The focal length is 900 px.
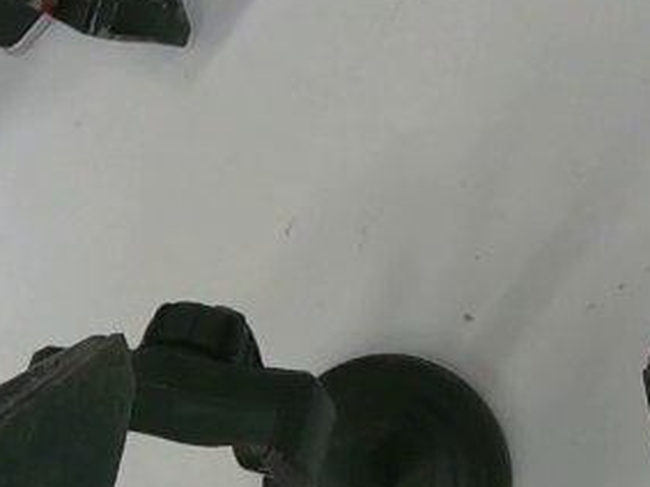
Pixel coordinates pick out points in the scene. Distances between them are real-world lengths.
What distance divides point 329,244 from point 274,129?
0.248 ft

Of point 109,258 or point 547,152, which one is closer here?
point 547,152

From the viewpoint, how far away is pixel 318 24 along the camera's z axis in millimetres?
500

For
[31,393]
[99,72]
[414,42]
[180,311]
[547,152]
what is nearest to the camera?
[31,393]

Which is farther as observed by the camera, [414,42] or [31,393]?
[414,42]

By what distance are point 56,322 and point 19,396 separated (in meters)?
0.391

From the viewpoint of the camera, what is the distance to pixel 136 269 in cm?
48.6

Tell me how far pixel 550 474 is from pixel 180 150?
26.1 cm

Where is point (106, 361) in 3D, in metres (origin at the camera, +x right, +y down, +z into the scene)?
(-0.033, 0.018, 0.141)

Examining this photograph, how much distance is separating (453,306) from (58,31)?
12.02 inches

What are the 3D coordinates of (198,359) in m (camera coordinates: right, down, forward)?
(-0.031, 0.028, 0.223)

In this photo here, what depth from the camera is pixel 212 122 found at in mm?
501

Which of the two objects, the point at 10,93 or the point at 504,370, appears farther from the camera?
the point at 10,93

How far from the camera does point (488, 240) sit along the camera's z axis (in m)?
0.428

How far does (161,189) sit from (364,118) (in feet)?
0.386

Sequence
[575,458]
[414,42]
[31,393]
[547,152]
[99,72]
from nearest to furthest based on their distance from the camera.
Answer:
[31,393]
[575,458]
[547,152]
[414,42]
[99,72]

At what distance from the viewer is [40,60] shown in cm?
55.6

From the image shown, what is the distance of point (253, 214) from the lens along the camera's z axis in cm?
47.4

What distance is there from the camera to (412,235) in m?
0.441

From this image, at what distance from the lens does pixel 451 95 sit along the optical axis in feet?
1.506

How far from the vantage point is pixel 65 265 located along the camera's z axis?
0.502m

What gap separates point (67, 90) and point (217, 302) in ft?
0.565

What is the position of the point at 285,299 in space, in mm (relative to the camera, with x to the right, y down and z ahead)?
(-19, 28, 452)
